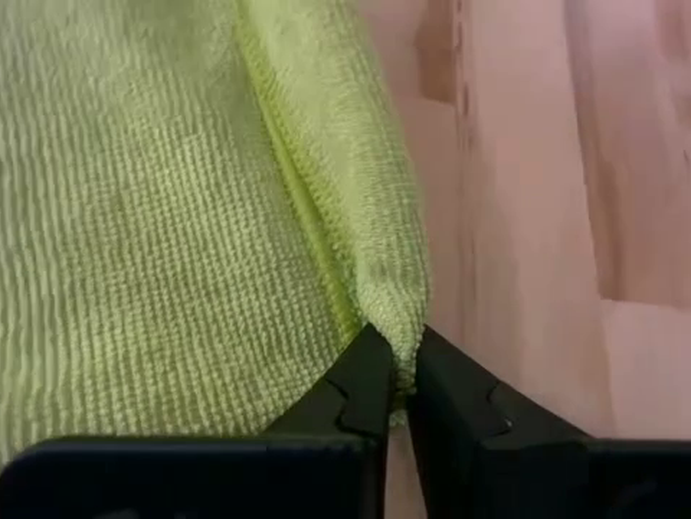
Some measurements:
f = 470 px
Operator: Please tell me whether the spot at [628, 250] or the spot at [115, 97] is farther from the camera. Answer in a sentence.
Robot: The spot at [628, 250] is more distant.
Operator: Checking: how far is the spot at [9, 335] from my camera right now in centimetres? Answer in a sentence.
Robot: The depth is 9.2 centimeters.
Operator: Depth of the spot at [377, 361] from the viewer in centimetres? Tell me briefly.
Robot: Around 8.2 centimeters.
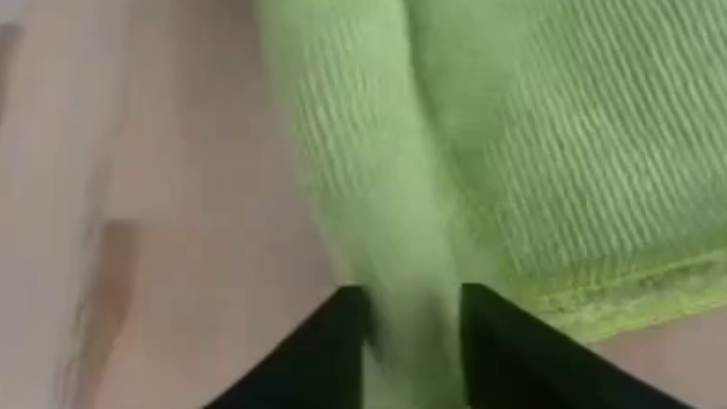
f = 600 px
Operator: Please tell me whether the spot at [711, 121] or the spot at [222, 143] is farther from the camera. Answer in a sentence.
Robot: The spot at [222, 143] is more distant.
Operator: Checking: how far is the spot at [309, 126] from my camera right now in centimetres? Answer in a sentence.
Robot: The depth is 13.1 centimeters.
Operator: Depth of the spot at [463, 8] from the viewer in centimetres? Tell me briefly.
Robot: Around 13.9 centimeters.
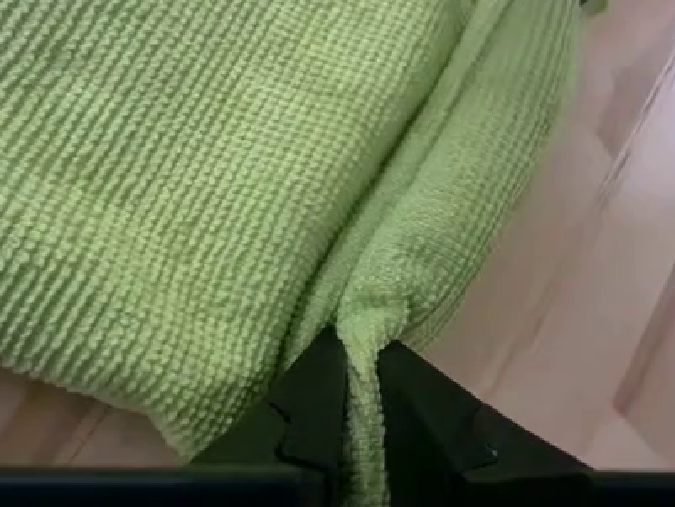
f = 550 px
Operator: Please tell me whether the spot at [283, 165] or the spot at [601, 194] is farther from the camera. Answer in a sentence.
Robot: The spot at [601, 194] is more distant.
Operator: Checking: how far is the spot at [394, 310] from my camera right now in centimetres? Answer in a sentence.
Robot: The depth is 9.6 centimeters.
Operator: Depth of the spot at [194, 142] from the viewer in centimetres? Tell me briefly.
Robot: Around 9.4 centimeters.
